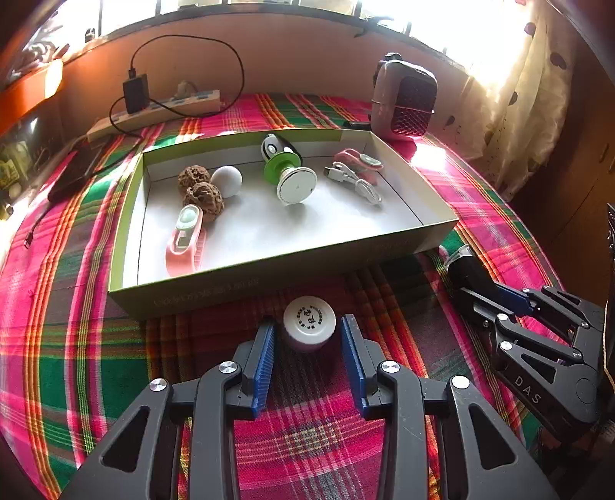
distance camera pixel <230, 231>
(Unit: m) Around 0.164 metres.
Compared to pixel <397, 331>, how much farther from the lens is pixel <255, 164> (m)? My estimate is 0.079 metres.
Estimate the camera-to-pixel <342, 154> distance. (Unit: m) 0.217 metres from the camera.
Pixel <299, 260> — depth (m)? Approximately 0.121 metres.
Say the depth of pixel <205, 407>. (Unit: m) Its depth is about 0.057 metres.
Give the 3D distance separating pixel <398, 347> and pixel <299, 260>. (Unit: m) Approximately 0.081 metres.
